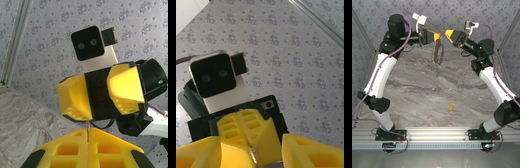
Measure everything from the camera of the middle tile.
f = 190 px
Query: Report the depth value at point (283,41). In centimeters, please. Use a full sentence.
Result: In this image, the depth of point (283,41) is roughly 77.2 cm.
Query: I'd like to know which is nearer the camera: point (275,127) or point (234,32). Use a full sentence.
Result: Looking at point (275,127) and point (234,32), the camera sits closer to point (275,127).
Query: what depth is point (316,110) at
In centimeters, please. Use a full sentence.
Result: The picture puts point (316,110) at a depth of 76.6 cm.
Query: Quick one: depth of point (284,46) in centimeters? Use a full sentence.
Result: The range from the camera to point (284,46) is 77.2 cm.
